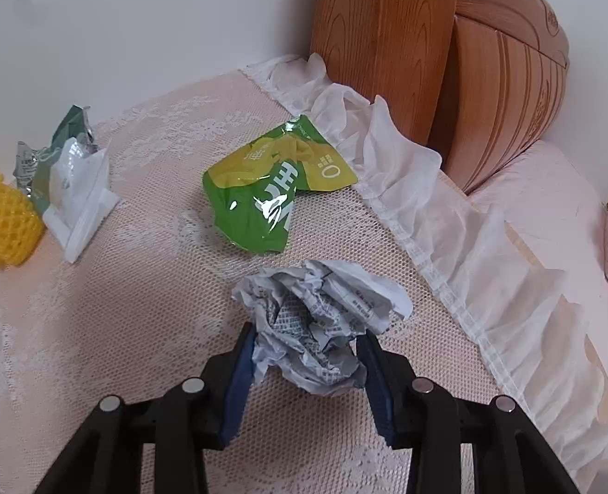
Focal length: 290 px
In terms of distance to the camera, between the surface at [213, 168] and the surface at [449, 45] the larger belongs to the surface at [449, 45].
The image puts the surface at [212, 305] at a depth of 136 millimeters.
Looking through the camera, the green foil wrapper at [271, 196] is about 146 millimeters away.
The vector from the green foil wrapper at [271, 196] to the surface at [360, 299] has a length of 78 millimeters.
